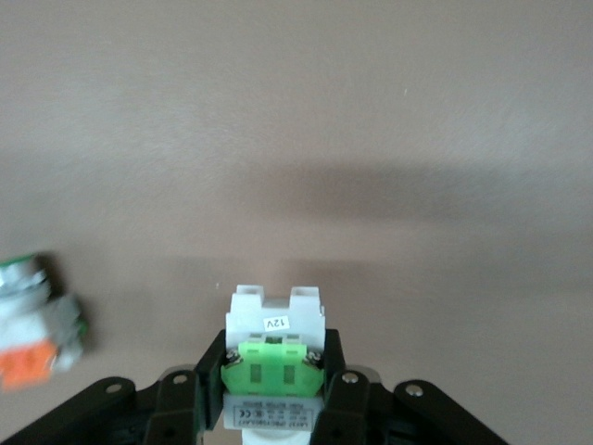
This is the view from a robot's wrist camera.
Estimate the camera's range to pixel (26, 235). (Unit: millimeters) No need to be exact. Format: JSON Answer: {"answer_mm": 198}
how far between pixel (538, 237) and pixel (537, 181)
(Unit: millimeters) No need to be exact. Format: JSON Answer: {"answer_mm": 34}
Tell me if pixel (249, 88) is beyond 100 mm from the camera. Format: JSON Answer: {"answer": true}
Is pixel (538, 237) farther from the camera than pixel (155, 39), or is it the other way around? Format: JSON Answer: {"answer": "pixel (538, 237)"}
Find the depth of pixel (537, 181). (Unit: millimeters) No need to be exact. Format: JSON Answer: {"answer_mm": 206}
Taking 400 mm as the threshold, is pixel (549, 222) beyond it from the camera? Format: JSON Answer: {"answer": false}
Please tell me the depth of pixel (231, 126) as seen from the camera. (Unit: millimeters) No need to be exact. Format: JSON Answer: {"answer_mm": 193}
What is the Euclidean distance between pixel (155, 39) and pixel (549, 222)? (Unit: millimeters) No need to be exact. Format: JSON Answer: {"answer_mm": 243}
